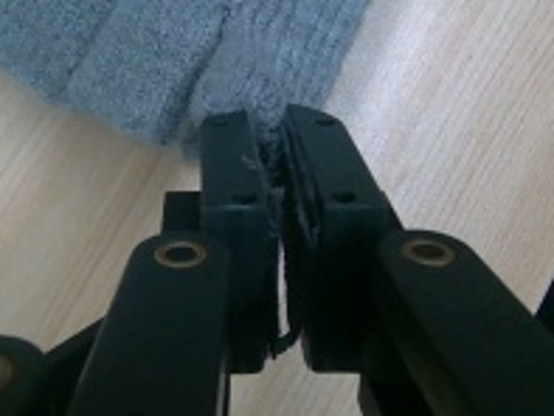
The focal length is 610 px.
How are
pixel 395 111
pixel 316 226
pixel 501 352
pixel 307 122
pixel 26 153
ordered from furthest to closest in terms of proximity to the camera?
pixel 395 111
pixel 26 153
pixel 307 122
pixel 316 226
pixel 501 352

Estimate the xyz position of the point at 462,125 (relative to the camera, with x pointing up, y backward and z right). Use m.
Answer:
(0.023, -0.169, 0.050)

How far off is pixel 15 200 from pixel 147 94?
0.046 m

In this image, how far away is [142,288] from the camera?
0.228ft

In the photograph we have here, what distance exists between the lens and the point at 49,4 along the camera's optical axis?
118 mm

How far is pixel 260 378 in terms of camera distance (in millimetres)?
159

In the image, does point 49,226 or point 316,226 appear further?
point 49,226

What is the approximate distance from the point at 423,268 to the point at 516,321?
0.012m

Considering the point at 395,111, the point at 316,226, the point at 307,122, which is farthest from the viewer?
the point at 395,111

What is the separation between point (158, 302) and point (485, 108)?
0.426ft

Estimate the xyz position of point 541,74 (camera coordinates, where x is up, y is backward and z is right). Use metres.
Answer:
(0.037, -0.175, 0.073)

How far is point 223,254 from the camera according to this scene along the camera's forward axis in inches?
3.00

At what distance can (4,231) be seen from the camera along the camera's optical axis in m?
0.141

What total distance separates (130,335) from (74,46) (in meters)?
0.079

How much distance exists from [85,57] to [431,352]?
3.59 inches

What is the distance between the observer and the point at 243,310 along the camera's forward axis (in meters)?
0.086

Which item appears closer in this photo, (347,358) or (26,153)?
(347,358)

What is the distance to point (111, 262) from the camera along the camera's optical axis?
14.7cm

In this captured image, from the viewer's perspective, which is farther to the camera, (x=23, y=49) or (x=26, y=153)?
(x=26, y=153)

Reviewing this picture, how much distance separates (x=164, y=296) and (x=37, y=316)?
89 mm

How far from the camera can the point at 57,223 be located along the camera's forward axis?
0.471ft

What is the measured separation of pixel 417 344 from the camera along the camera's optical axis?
6.6 cm

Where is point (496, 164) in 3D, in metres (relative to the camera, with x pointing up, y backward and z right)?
(0.012, -0.172, 0.060)
